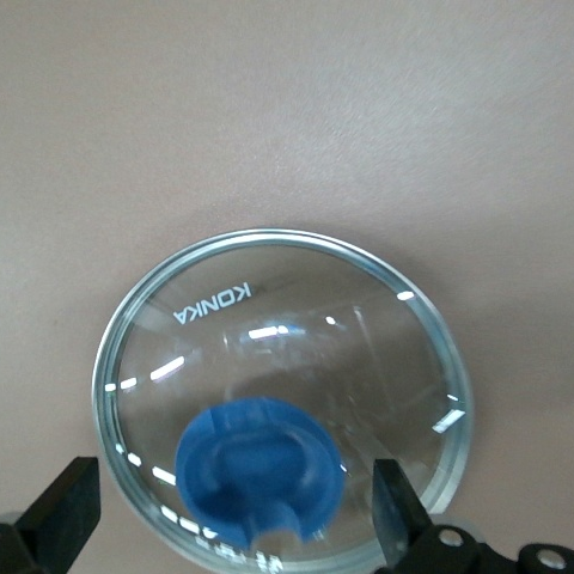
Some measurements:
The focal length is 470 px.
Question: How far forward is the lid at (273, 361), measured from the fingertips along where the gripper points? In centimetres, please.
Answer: Around 4.7 centimetres.

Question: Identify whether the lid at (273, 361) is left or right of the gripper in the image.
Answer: Right.

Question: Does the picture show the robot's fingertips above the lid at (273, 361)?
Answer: No.

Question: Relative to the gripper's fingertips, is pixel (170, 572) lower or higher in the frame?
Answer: Lower.

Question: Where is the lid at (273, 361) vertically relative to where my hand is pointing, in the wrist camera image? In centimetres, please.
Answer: Up 2.7 centimetres.

